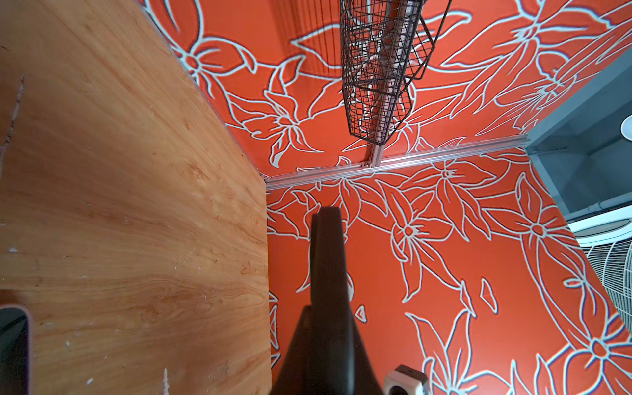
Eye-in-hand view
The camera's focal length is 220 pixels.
Need the farther of the case at (327,252) and pixel (373,308) from the camera. Tell me briefly.
=> Pixel (373,308) lies farther out.
how far is it the case at (327,252) to pixel (365,25)
Tell me briefly.
=> I get 421 millimetres.
Find the depth of pixel (352,205). Tell me briefly.
=> Close to 778 millimetres.
Work out how far pixel (122,27) is from the camera's viewpoint. Tell me briefly.
=> 259 millimetres or so.
Can you tell me which is farther away, pixel (472,143) or pixel (501,100)? Tell me briefly.
=> Pixel (472,143) is further away.
what is distance between pixel (502,199) and pixel (122,27)
Tell me briefly.
=> 978 millimetres
